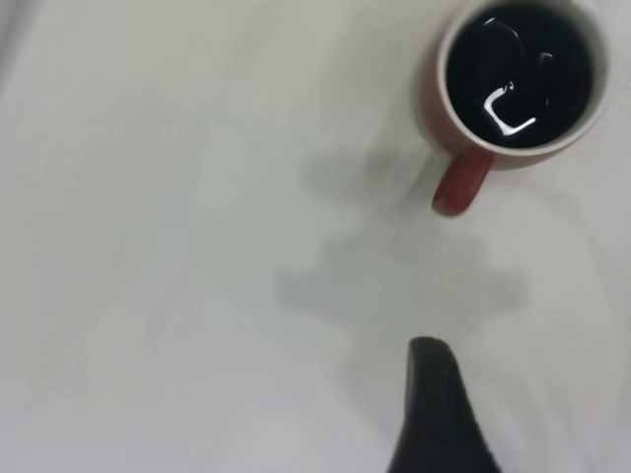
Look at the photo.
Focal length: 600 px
Question: please estimate depth for pixel (324, 153)
Answer: 434mm

Question: Pixel (25, 335) from pixel (199, 227), distance?
Answer: 174mm

Question: How far is pixel (353, 167) located from pixel (324, 153)?
Answer: 23mm

Question: Compare the depth of pixel (27, 432) and pixel (353, 167). Which is farther?
Answer: pixel (27, 432)

